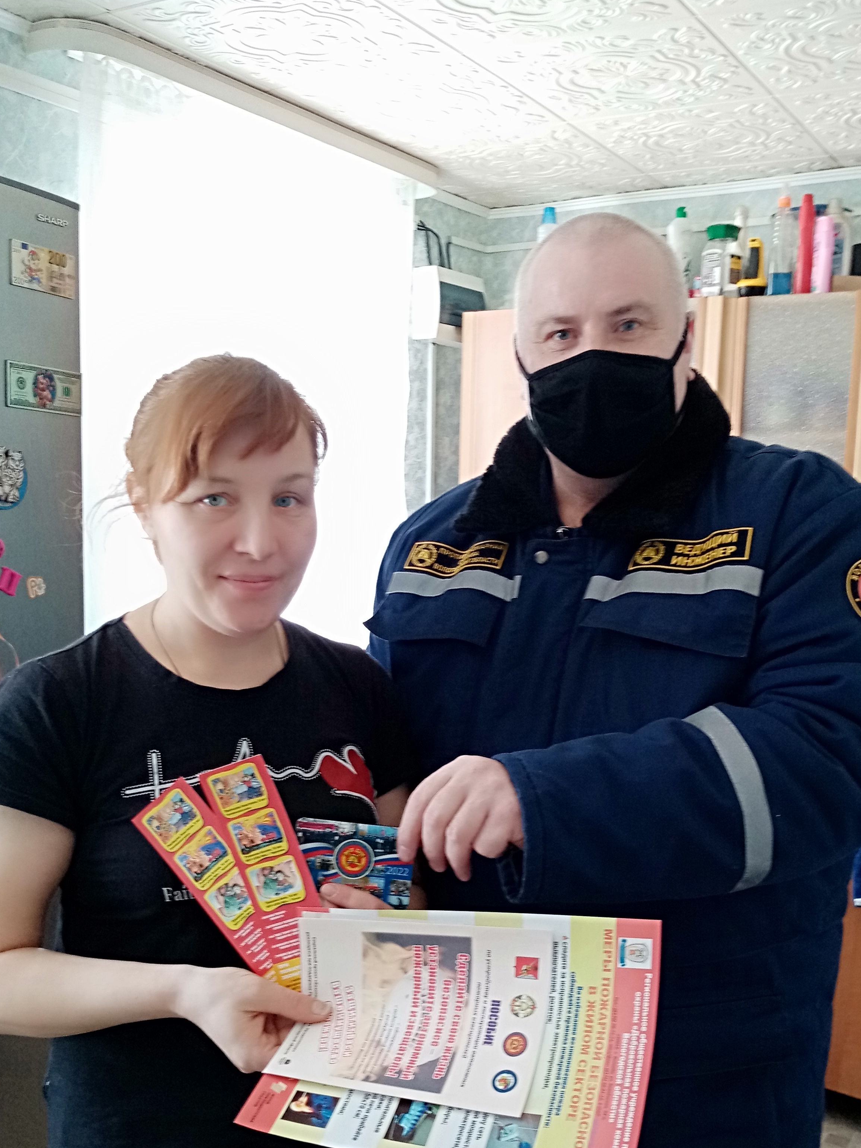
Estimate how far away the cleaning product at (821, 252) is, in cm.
295.2
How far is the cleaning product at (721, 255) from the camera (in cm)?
310.1
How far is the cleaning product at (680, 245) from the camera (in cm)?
328.4
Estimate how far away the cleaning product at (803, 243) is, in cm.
296.7
